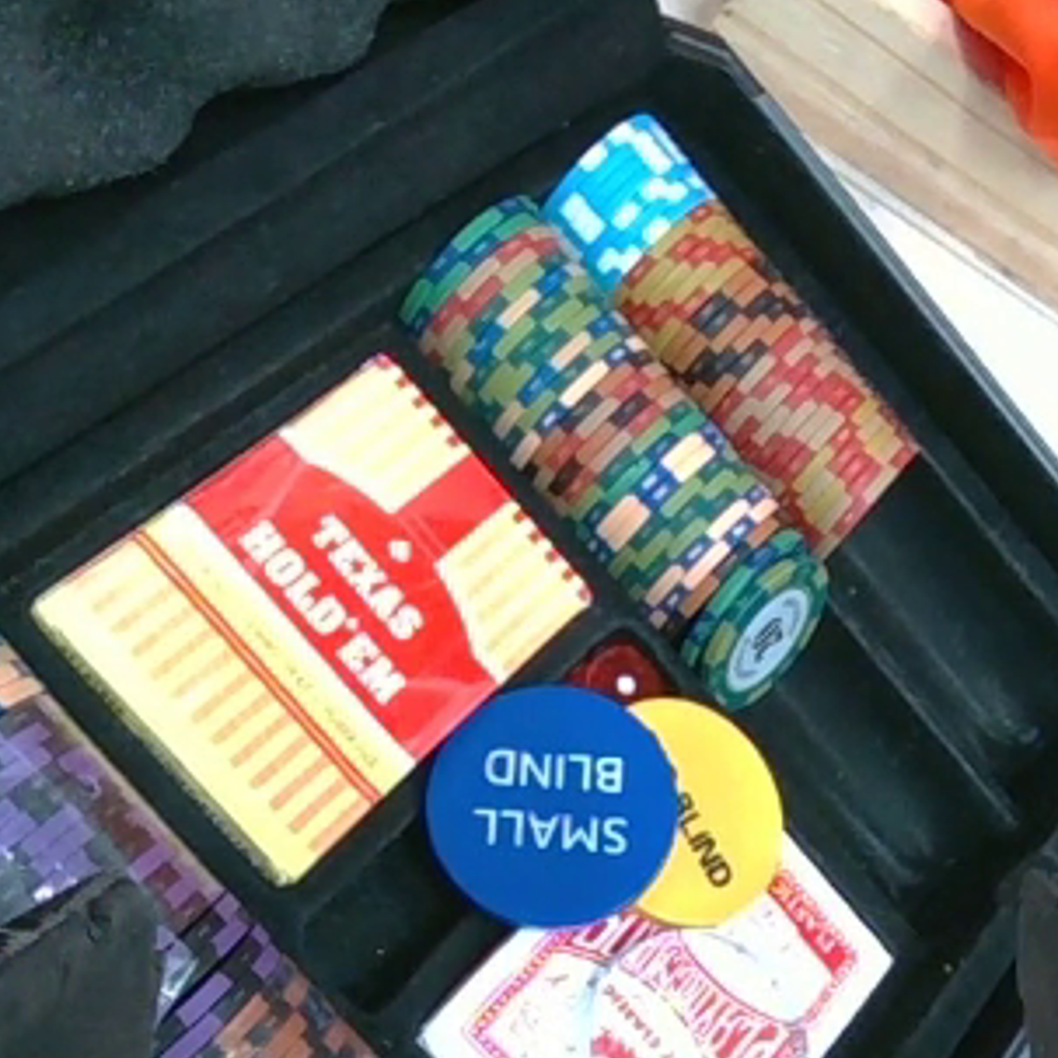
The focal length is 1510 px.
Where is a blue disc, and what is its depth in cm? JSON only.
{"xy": [553, 801], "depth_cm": 29.0}
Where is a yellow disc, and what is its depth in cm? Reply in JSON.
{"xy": [728, 853], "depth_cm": 30.7}
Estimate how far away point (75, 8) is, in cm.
24.1
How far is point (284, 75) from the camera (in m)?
0.28
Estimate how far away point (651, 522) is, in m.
0.31
